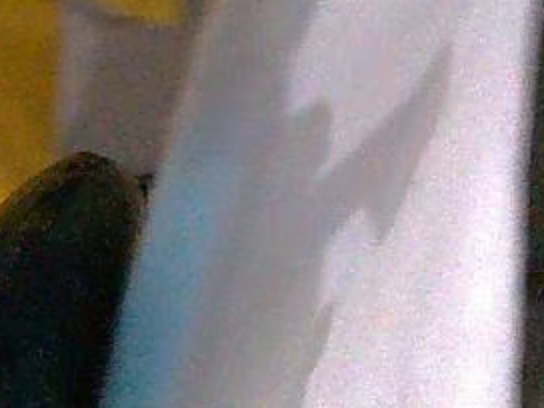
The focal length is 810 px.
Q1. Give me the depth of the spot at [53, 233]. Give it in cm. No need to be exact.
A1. 8 centimetres.

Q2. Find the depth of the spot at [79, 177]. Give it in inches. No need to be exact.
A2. 3 inches.

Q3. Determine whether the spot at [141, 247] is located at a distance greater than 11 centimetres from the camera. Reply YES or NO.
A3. NO.

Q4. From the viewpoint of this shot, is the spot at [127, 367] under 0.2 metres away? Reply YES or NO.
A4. YES.

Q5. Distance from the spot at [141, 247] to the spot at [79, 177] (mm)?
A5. 10 millimetres.

